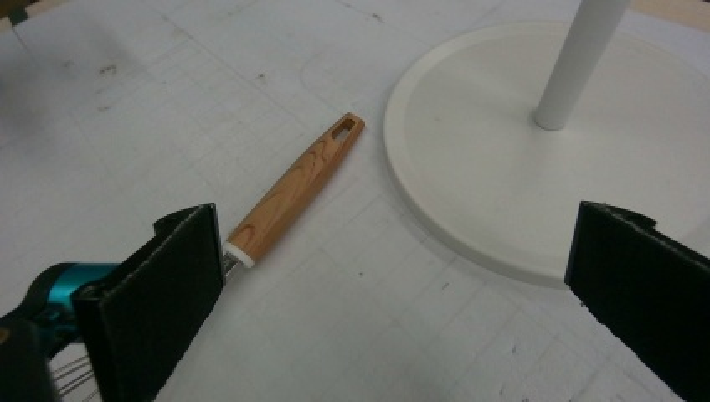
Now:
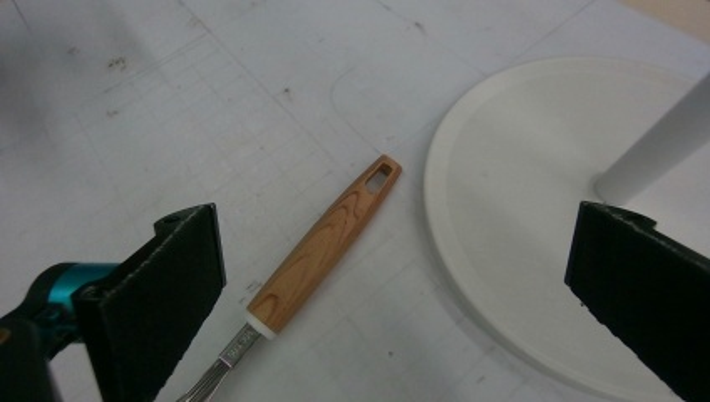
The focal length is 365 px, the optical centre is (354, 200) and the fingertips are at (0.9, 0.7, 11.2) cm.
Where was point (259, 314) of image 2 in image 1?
[237, 242]
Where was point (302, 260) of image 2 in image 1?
[275, 196]
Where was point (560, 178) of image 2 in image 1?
[502, 114]
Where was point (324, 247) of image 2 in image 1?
[295, 184]
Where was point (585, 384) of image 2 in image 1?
[536, 273]
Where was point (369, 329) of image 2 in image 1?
[340, 255]
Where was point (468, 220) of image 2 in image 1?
[423, 154]
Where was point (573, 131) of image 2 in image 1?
[511, 79]
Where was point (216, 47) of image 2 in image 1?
[198, 49]
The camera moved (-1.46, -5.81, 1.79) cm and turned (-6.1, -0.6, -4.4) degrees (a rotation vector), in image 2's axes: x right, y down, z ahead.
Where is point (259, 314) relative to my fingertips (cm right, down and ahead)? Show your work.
In image 1: (237, 242)
Lens distortion: small
With the camera's turn undone = (237, 242) rotated by (6.1, 0.6, 4.4) degrees = (240, 194)
Parallax in y = 194 - 314 = -120 px
Pixels from centre = 194 - 200 = -6 px
Depth = (focal length * move down - pixels from centre * move ahead) / parallax = (365 * (-5.81) - (-6) * 1.79) / (-120) = (-2120.65 - (-10.74)) / (-120) = -2109.91 / (-120) = 17.6 cm
Right of the camera = (x - centre x) * depth / focal length = (259 - 354) * 17.6 / 365 = -4.6 cm
Down from the camera = (y - centre y) * depth / focal length = (314 - 200) * 17.6 / 365 = 5.5 cm
From the fingertips = (right, down, depth) - fingertips = (-4.6, 5.5, 17.6) - (0.9, 0.7, 11.2) = (-5.5, 4.8, 6.4) cm
If I closed now, would that point be between the fingertips? no
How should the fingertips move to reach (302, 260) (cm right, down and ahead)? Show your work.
In image 1: (275, 196)
Lens distortion: small
With the camera's turn undone = (275, 196) rotated by (6.1, 0.6, 4.4) degrees = (280, 151)
Parallax in y = 151 - 260 = -109 px
Pixels from centre = 151 - 200 = -49 px
Depth = (focal length * move down - pixels from centre * move ahead) / parallax = (365 * (-5.81) - (-49) * 1.79) / (-109) = (-2120.65 - (-87.71)) / (-109) = -2032.94 / (-109) = 18.7 cm
Right of the camera = (x - centre x) * depth / focal length = (302 - 354) * 18.7 / 365 = -2.7 cm
Down from the camera = (y - centre y) * depth / focal length = (260 - 200) * 18.7 / 365 = 3.1 cm
From the fingertips = (right, down, depth) - fingertips = (-2.7, 3.1, 18.7) - (0.9, 0.7, 11.2) = (-3.6, 2.4, 7.5) cm
If I closed now, would that point be between the fingertips? no
